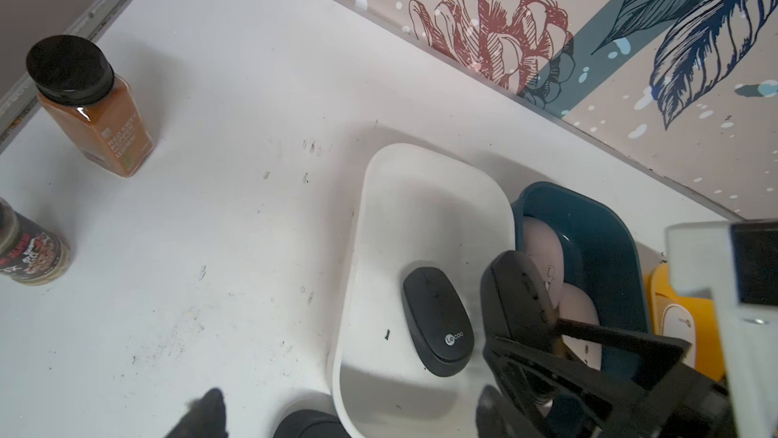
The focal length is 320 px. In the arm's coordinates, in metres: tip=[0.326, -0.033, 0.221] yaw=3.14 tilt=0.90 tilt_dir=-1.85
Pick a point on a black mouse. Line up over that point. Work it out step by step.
Black mouse: pixel (433, 309)
Going straight down, the gripper lands at: (271, 372)
Gap right in the picture: about 0.146 m
Gap up in the picture: about 0.050 m
Picture right, in the arm's axes = (cos(yaw), sin(yaw)) = (cos(3.14), sin(3.14)) = (-1.000, 0.002)
Picture up, in the arm's axes = (-sin(yaw), cos(yaw)) = (-0.002, -1.000)
Move = gap right * picture right + gap up * picture up = 0.146 * (-1.000, 0.002) + 0.050 * (-0.002, -1.000) = (-0.146, -0.050) m
New position = tip + move = (0.326, -0.033) + (-0.146, -0.050) = (0.180, -0.083) m
Distance to move = sqrt((-0.146)^2 + (-0.050)^2) = 0.154 m
Lined up to begin with (within 0.02 m)? 0.154 >= 0.02, so no
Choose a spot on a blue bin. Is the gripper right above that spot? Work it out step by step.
Blue bin: pixel (600, 249)
Going straight down, the gripper lands at: (271, 372)
Gap right in the picture: about 0.376 m
Gap up in the picture: about 0.123 m
Picture right, in the arm's axes = (cos(yaw), sin(yaw)) = (cos(3.14), sin(3.14)) = (-1.000, 0.002)
Picture up, in the arm's axes = (-sin(yaw), cos(yaw)) = (-0.002, -1.000)
Move = gap right * picture right + gap up * picture up = 0.376 * (-1.000, 0.002) + 0.123 * (-0.002, -1.000) = (-0.376, -0.122) m
New position = tip + move = (0.326, -0.033) + (-0.376, -0.122) = (-0.050, -0.155) m
Distance to move = sqrt((-0.376)^2 + (-0.122)^2) = 0.395 m
Lined up (within 0.02 m)? 0.395 >= 0.02, so no
